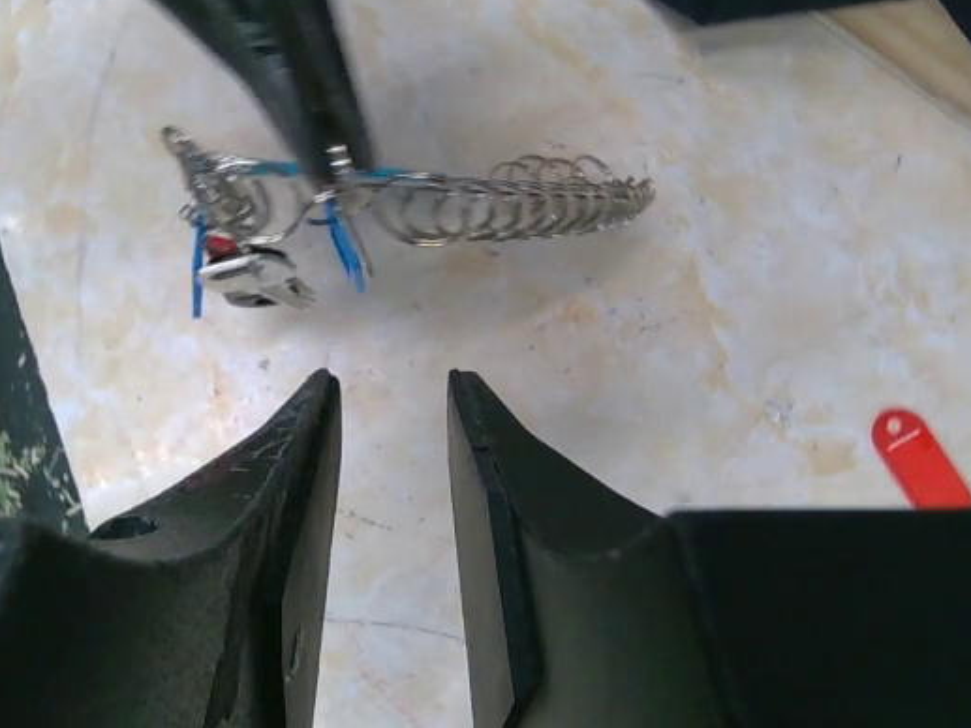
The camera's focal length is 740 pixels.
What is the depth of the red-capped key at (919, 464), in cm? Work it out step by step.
True size: about 2.2 cm
Edge pixels: (896, 480), (942, 450)
Apparent size = sqrt((942 - 896)^2 + (480 - 450)^2) = 55 px
Depth = focal length * true size / apparent size = 740 * 2.2 / 55 = 29.6 cm
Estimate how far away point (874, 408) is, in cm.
28.7
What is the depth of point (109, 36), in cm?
32.0
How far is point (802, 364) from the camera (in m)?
0.290
